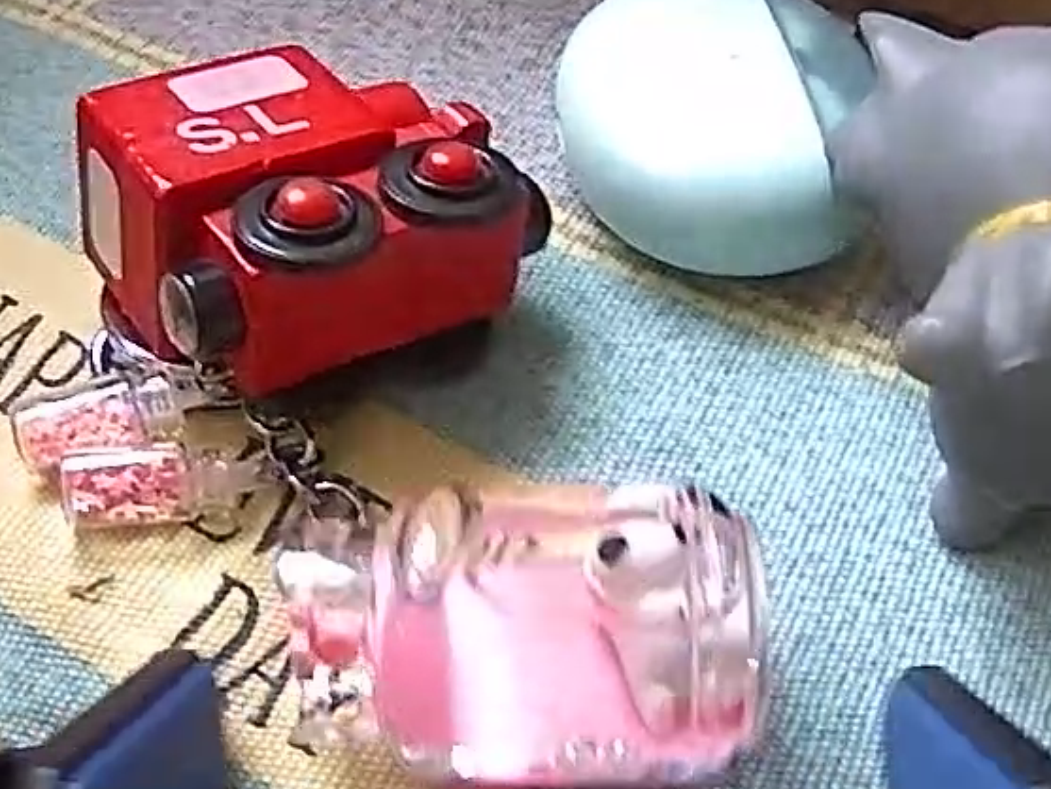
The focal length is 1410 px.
Q1. After the wrist spins the camera half a turn around its viewing axis, where would the grey figurine at (1050, 185) be relative to the pink keychain charm at (514, 637): left or right?
A1. left

Q2. If I exchange the positions of the pink keychain charm at (514, 637) and the red toy car at (274, 219), which way does the pink keychain charm at (514, 637) travel in this photo, right or left?
A2. left

Q3. Which direction, left or right from the camera's perspective, does the grey figurine at (1050, 185) travel if someone pushes it directly away from the red toy car at (274, 219)?
A3. right

